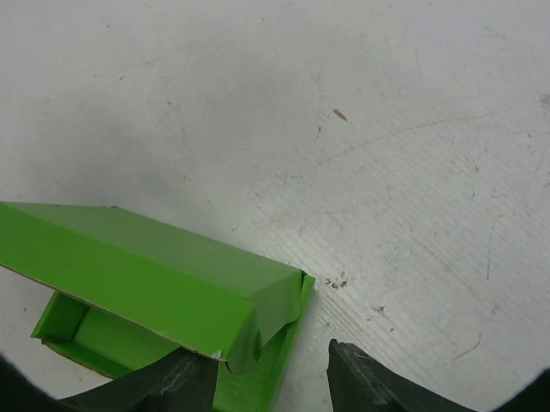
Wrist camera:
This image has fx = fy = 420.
- Report the depth value at the spot at pixel [209, 355].
- 4.1 inches
- Could you estimate how far the spot at pixel [465, 401] is from the camera?
- 7.6 inches
- How far is the spot at pixel [461, 220] away from the spot at pixel [326, 322]?
- 3.7 inches
- Give me the direct distance from the spot at pixel [530, 269] to the spot at pixel [465, 401].
- 2.9 inches
- In this picture, how far from the camera is the spot at pixel [530, 269]?
- 8.4 inches
- Need depth of the spot at pixel [461, 220] from the camera.
- 9.0 inches
- Does the spot at pixel [326, 322] appear deeper in the image than the spot at pixel [175, 369]?
- yes
